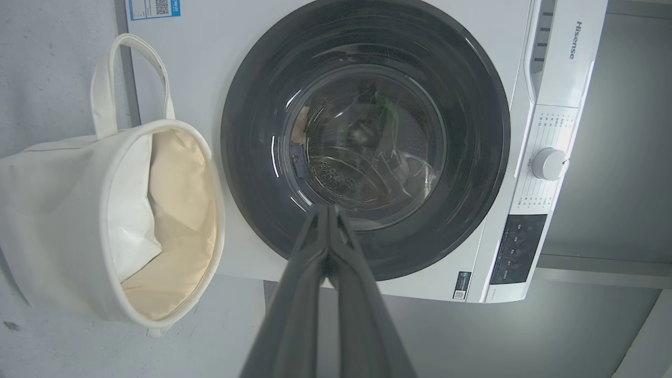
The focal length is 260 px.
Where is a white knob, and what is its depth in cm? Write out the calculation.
Position in the image: (552, 161)
Opposite edges: (533, 160), (566, 168)
Apparent size = √((566 − 533)² + (168 − 160)²) = 34 px
Physical size ≈ 5.2 cm
Depth = focal length × physical size ÷ apparent size = 260 × 5.2 ÷ 34 = 39.8 cm
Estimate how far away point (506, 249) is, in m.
0.433
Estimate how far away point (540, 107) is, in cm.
38.9
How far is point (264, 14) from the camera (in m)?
0.397
